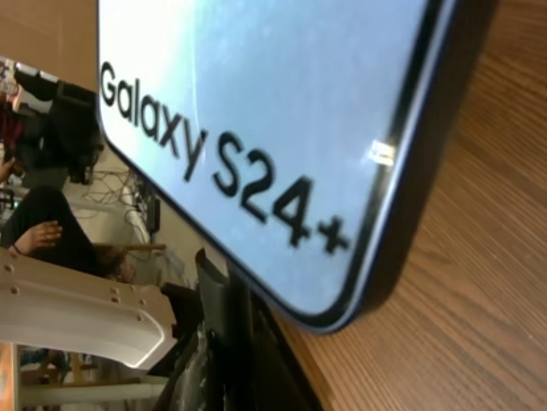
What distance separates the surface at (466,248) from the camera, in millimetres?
385 mm
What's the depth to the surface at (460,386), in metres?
0.366 m
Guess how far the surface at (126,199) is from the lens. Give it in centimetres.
282.7 cm
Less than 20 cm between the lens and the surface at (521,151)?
No
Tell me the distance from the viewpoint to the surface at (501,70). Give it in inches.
15.5 in
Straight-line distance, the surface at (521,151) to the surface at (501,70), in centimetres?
8.0 cm
